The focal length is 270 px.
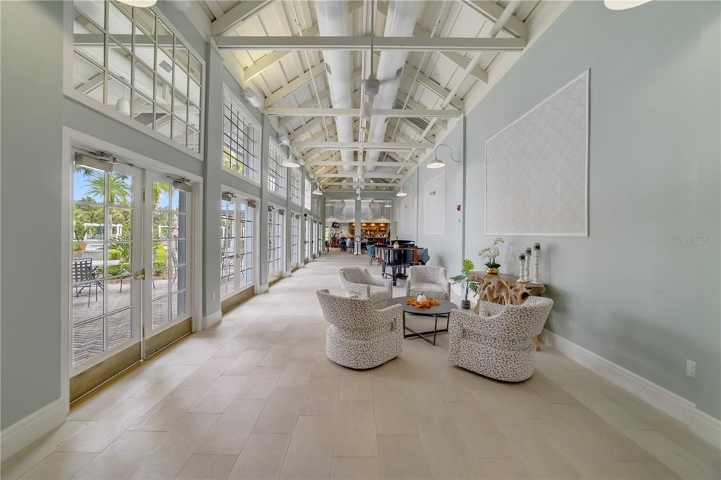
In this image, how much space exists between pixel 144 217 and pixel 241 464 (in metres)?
2.57

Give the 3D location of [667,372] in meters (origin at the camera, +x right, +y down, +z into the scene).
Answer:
(2.43, 1.05, 2.16)

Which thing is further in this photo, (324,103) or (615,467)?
(324,103)

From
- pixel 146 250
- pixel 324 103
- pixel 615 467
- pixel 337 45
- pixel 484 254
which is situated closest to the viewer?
pixel 615 467

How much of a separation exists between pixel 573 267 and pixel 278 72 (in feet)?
19.5

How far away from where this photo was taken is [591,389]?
2494 millimetres

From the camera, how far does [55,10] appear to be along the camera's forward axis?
73.1 inches

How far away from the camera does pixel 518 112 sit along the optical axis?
4.02 metres

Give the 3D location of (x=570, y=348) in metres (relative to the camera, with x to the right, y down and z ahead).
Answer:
(2.40, 1.24, 3.12)

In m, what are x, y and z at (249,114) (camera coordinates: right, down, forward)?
(-2.15, -2.44, 5.30)

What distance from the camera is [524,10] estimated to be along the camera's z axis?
12.1ft

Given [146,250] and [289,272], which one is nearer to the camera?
[146,250]

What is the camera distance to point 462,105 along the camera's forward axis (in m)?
6.11

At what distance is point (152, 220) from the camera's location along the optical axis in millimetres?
2982

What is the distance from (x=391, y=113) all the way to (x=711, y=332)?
18.6 feet

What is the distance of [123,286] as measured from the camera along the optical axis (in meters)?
2.69

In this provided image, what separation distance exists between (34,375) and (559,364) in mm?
4495

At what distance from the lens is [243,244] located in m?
5.49

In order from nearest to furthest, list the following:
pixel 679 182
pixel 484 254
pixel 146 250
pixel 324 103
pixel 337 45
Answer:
pixel 679 182
pixel 146 250
pixel 337 45
pixel 484 254
pixel 324 103

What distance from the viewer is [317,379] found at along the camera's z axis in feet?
8.59

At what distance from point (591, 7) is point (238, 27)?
14.9 ft

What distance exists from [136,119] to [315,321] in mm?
3341
